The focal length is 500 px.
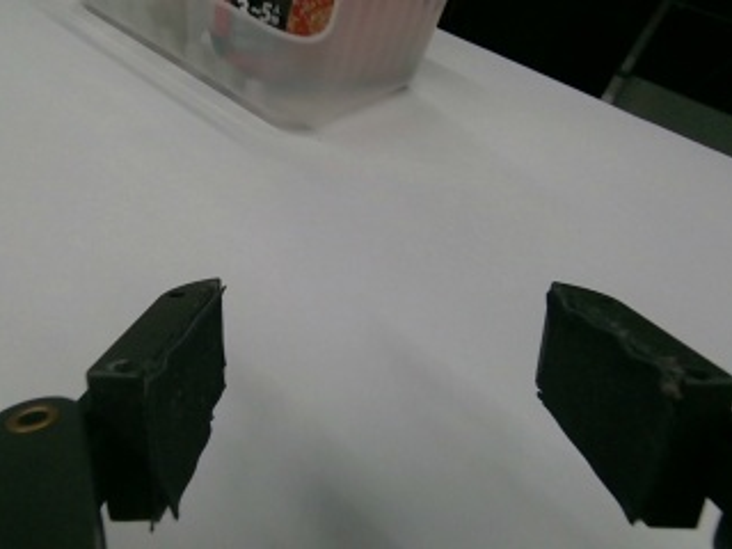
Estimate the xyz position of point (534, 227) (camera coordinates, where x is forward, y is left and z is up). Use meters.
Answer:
(0.254, -0.084, 0.023)

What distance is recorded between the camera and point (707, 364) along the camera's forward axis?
0.072 meters

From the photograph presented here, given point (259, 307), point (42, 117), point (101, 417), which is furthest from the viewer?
point (42, 117)

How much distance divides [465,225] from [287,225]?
0.087 meters

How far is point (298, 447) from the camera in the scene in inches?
5.66

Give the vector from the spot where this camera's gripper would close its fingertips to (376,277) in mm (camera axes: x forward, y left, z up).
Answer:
(89, -3, 5)

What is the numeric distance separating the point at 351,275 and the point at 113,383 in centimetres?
14.1

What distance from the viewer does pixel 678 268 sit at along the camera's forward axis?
0.255 meters

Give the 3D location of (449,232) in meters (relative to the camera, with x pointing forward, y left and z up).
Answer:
(0.236, -0.039, 0.020)

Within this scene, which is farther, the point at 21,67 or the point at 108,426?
the point at 21,67

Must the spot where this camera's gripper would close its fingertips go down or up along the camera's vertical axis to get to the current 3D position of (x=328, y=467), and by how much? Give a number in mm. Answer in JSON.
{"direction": "down", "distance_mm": 49}

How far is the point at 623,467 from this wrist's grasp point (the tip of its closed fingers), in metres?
0.056

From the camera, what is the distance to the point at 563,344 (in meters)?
0.092

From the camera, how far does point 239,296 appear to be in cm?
17.8

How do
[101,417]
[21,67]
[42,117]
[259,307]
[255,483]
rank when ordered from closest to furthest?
[101,417] → [255,483] → [259,307] → [42,117] → [21,67]

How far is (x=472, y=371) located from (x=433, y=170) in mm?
131

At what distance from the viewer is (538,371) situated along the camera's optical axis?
10.3 centimetres

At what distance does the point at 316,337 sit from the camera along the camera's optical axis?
0.174 m

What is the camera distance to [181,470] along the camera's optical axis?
0.073m

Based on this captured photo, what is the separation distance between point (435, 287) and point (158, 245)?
0.111 metres

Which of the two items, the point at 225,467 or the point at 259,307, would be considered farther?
the point at 259,307

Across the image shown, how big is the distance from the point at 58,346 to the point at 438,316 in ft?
0.431

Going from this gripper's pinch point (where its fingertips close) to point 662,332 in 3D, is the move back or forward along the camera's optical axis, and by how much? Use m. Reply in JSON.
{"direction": "back", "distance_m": 0.032}

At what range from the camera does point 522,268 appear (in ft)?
0.748

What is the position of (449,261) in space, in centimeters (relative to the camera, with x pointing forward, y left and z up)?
(21.9, -3.6, 0.5)

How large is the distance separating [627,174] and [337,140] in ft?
0.617

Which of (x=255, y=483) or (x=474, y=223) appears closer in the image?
(x=255, y=483)
